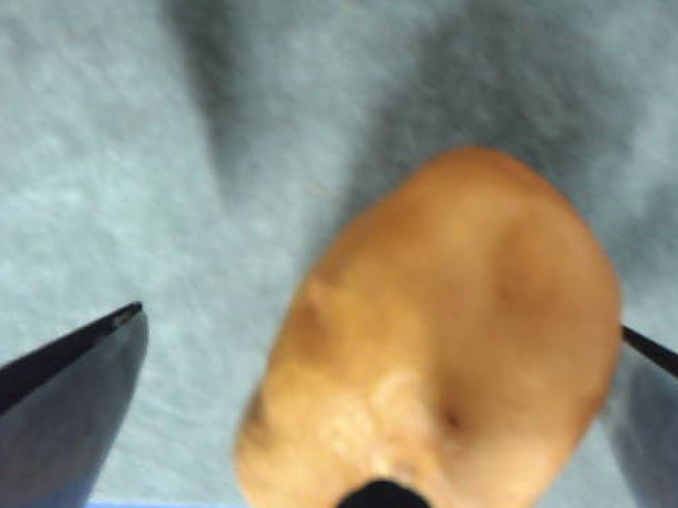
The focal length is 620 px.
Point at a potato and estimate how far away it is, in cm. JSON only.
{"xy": [440, 348], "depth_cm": 9.3}
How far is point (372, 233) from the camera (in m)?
0.11
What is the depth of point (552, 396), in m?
0.10
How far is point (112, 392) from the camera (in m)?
0.11
